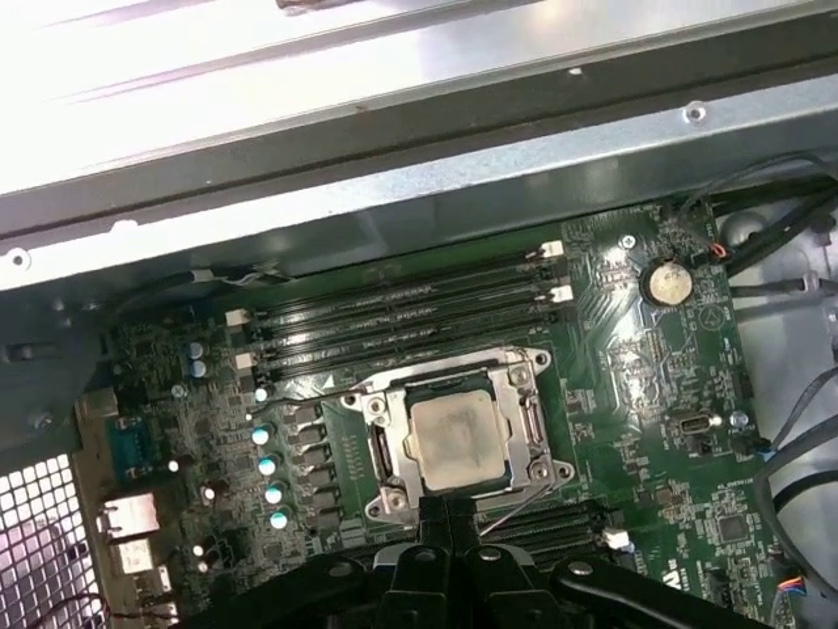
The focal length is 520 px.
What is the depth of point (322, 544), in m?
0.253
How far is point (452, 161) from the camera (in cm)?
10.2
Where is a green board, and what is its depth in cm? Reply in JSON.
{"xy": [635, 366], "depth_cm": 24.9}
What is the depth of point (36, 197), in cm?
10.3
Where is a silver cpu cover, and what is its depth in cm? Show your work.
Pixel: (455, 425)
Edges: (372, 453), (543, 418)
Size in pixels = sqrt((543 - 372)^2 + (453 - 418)^2) = 175 px
Actual size ≈ 8.2 cm
Depth = focal length * actual size / size in pixels = 520 * 8.2 / 175 = 24.4 cm
